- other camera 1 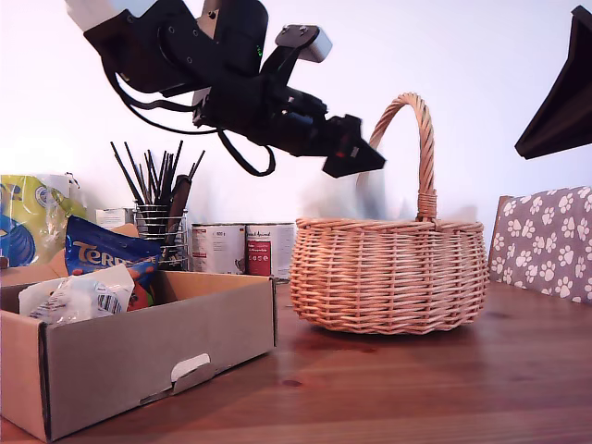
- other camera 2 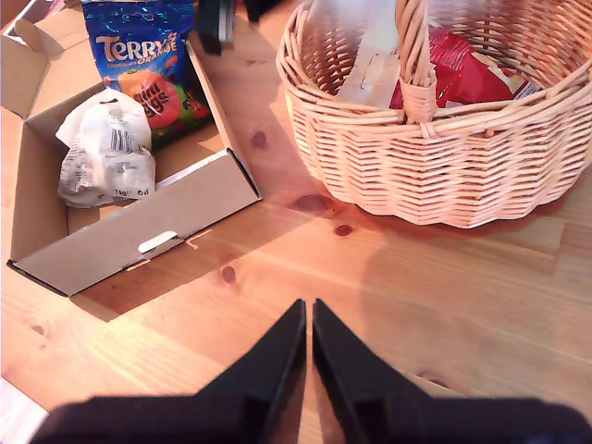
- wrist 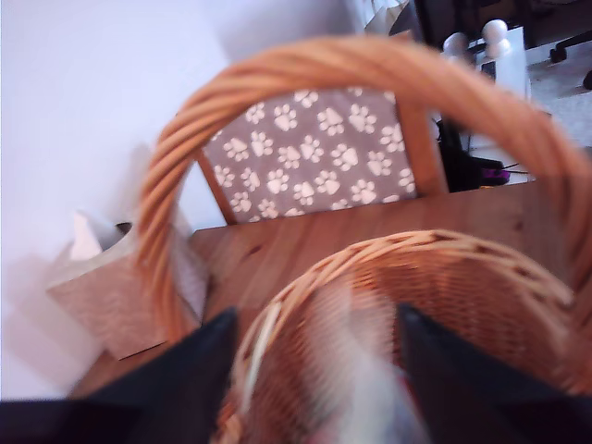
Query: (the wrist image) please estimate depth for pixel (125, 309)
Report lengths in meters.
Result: 0.440
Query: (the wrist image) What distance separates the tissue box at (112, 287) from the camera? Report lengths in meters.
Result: 0.425
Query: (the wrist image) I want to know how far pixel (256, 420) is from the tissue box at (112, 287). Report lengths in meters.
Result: 0.258
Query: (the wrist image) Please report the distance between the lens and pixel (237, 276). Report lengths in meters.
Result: 0.510
